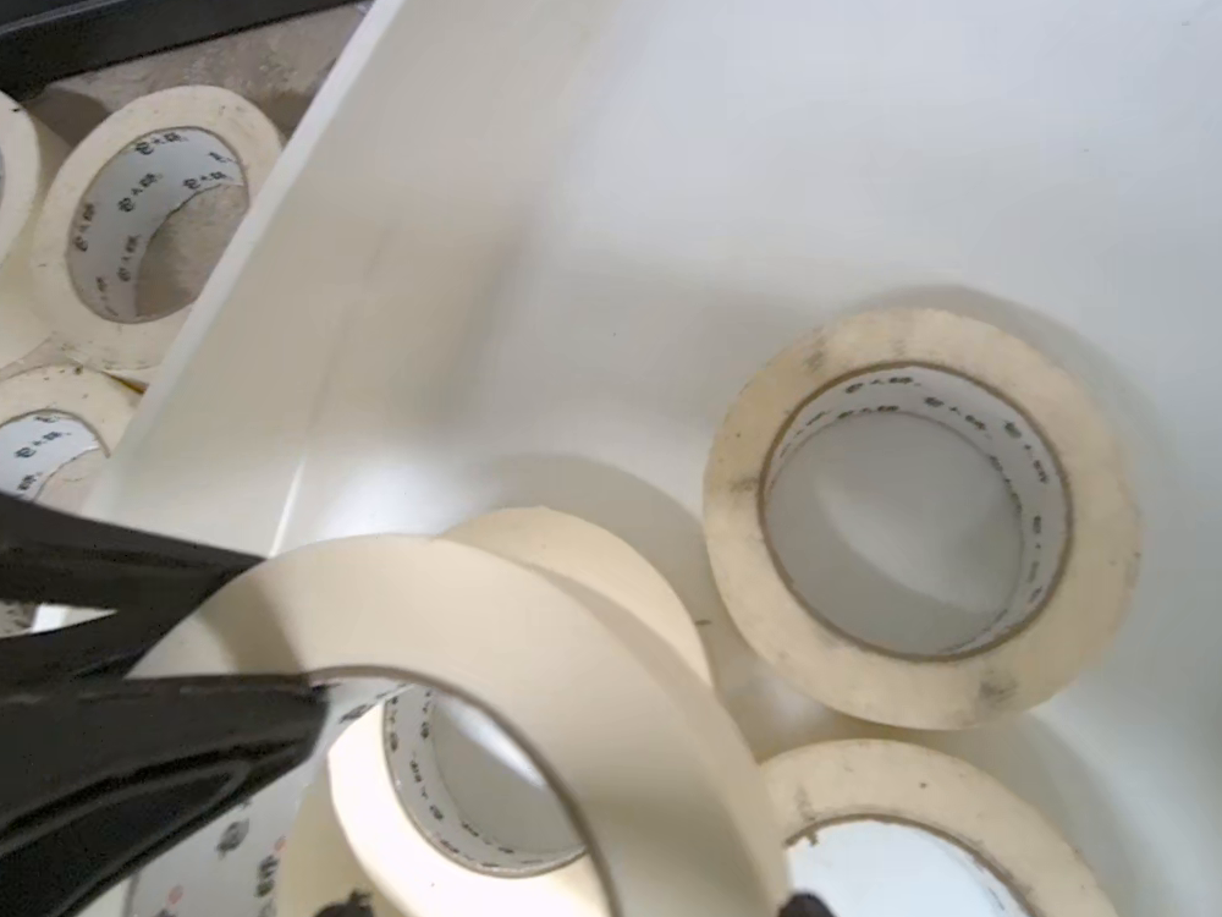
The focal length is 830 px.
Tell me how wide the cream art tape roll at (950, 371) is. 11.2 centimeters
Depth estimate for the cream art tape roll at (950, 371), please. 23.7 centimeters
